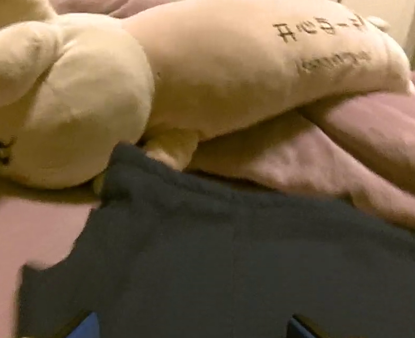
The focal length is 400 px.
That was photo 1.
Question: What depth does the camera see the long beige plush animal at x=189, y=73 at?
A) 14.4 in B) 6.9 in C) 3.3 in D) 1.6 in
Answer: A

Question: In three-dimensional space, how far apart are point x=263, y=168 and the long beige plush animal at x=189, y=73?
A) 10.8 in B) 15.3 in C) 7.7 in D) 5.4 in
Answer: D

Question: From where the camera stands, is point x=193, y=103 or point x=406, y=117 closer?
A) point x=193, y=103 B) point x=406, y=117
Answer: A

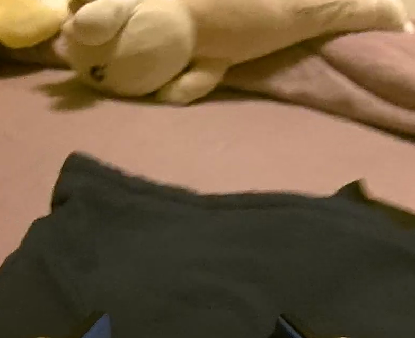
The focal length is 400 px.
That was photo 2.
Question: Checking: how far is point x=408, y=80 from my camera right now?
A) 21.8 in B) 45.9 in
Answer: A

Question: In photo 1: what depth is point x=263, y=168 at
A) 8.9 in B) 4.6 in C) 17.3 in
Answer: C

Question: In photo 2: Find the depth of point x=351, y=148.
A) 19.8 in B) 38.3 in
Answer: A

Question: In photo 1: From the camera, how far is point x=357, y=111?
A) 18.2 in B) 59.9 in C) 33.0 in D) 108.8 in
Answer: A

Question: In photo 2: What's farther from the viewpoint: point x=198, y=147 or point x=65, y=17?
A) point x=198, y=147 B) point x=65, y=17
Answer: B

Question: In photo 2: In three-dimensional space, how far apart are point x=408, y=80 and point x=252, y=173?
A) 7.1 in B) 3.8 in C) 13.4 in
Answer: C

